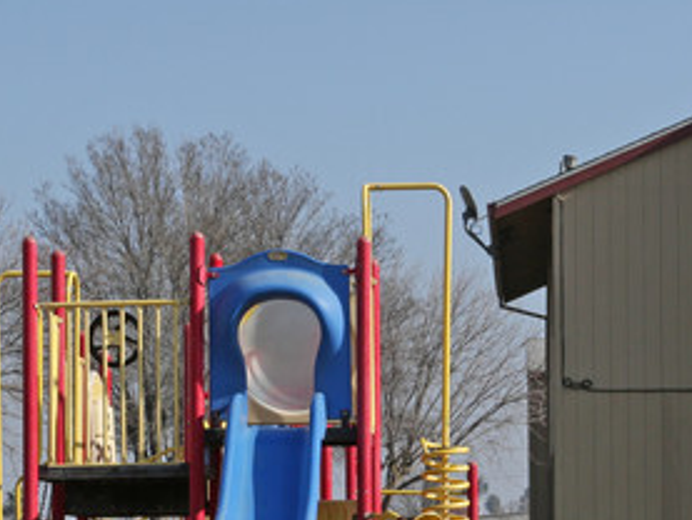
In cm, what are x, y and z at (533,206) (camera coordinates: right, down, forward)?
(244, -70, 2621)

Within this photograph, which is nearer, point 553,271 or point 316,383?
point 316,383

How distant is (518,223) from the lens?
2721 centimetres

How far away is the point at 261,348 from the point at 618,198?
1297 centimetres

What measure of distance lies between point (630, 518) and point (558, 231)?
3776mm

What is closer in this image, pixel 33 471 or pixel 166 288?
pixel 33 471

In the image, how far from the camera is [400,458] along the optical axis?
4941 centimetres

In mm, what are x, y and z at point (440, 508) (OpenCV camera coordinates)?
(645, 1689, 13588)

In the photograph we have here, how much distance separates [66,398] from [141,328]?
0.74 meters

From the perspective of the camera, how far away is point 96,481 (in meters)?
13.5

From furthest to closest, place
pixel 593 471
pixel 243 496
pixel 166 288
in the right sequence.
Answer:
pixel 166 288
pixel 593 471
pixel 243 496

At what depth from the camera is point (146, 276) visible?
4728 cm

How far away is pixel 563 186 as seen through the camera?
1013 inches

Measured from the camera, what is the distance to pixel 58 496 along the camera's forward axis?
13.4 metres

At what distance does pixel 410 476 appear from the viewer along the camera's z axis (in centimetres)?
5132

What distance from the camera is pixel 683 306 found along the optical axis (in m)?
25.6

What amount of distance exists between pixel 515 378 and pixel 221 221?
32.2 ft

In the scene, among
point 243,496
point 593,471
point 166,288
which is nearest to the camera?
point 243,496

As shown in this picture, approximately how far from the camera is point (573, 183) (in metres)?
25.7

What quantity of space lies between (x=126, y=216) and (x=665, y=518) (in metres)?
24.7

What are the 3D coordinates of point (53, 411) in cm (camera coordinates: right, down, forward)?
(-198, 102, 1354)

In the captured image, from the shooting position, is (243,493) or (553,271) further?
(553,271)

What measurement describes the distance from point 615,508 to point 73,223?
2489 centimetres
